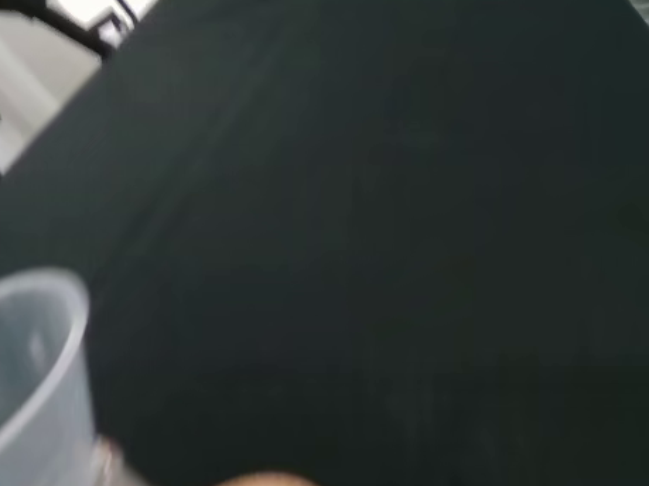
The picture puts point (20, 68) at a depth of 297.0 centimetres.
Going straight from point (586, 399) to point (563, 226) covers 7.4 centimetres.
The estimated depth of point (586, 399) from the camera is 25.1 centimetres.
